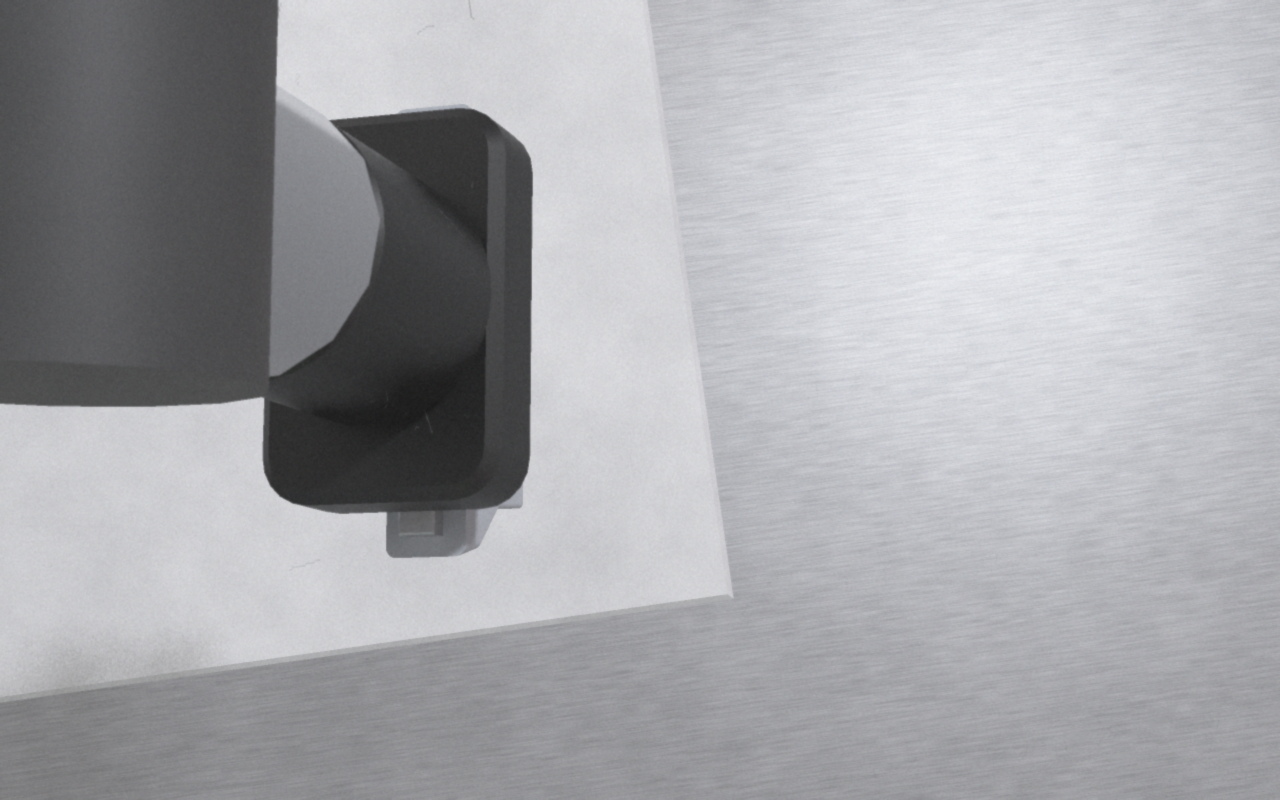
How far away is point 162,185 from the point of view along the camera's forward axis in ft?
1.084

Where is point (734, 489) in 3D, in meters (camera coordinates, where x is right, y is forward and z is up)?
(0.074, 1.679, -0.070)

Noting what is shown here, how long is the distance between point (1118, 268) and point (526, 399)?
1276mm

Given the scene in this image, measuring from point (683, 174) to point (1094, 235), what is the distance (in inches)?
13.00

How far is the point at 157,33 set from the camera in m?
0.331

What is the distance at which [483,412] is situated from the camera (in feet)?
1.554

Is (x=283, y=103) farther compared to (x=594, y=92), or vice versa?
(x=594, y=92)

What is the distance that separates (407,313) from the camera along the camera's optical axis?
436mm

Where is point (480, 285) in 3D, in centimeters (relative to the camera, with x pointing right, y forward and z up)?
(-3.5, 46.8, 2.5)

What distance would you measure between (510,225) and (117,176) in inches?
6.60

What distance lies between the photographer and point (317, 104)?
0.786 m

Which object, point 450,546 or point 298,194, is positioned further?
point 450,546

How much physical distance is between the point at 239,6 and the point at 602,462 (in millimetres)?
439

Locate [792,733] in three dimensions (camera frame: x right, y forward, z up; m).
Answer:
(0.118, 1.661, -0.259)

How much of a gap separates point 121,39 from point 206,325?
1.80 inches

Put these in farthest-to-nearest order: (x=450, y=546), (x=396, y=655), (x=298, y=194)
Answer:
(x=396, y=655) > (x=450, y=546) > (x=298, y=194)

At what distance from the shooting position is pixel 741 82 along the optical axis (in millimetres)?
1711

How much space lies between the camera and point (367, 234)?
1.353 ft

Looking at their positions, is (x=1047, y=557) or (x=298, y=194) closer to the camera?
(x=298, y=194)

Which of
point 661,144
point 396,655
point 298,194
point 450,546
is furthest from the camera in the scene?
point 396,655

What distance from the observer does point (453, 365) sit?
1.531 feet

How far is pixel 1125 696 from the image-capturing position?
5.455 ft

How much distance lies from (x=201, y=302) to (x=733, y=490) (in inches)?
53.32
